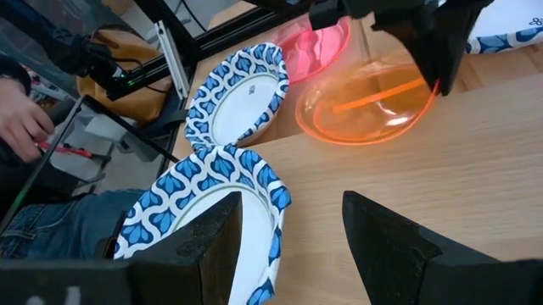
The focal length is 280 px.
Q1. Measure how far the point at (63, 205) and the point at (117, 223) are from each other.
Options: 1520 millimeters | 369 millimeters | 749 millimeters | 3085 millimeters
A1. 369 millimeters

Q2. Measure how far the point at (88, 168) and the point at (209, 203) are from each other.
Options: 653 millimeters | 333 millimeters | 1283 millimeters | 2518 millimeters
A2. 2518 millimeters

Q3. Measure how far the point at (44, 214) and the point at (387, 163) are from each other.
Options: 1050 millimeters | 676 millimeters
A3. 676 millimeters

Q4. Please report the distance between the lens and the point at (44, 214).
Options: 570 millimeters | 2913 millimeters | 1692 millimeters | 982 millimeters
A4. 570 millimeters

